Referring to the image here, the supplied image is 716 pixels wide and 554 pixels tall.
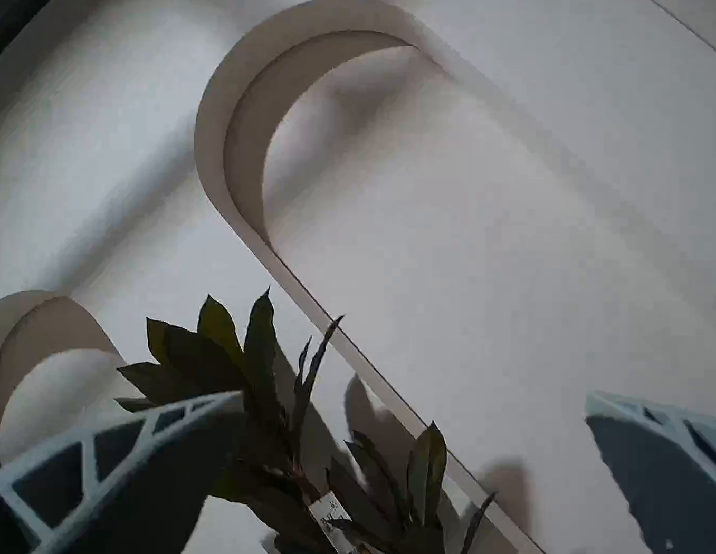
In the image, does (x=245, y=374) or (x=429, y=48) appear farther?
(x=429, y=48)

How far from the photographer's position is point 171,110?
1.57 meters

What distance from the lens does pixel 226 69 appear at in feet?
5.21

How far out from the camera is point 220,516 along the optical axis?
4.912 ft

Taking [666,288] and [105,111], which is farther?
[105,111]

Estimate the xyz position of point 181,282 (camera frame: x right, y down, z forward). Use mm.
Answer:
(-501, 18, 1482)

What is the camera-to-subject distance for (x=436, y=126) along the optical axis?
1.55 metres

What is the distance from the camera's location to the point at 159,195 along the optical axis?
1.54 m

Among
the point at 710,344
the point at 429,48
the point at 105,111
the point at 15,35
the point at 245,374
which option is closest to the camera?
the point at 245,374

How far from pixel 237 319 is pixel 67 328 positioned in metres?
0.74

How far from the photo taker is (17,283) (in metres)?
1.64

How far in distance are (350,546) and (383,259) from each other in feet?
2.59

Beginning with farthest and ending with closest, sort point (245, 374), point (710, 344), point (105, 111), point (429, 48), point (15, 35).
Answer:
point (15, 35) → point (105, 111) → point (429, 48) → point (710, 344) → point (245, 374)

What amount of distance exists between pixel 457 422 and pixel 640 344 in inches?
21.94

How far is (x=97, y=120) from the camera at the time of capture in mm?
1639

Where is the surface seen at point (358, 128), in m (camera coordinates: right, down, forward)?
(-0.007, -0.470, 1.616)

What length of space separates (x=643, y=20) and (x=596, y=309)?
32.28 inches

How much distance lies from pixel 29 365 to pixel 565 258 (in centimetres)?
183.3

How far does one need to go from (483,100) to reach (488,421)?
3.142 feet

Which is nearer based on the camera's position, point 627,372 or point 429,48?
point 627,372

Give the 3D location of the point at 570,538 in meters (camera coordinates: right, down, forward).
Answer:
(0.571, 0.728, 1.318)

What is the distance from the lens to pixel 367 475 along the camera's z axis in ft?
3.70

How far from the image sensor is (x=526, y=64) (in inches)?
51.96
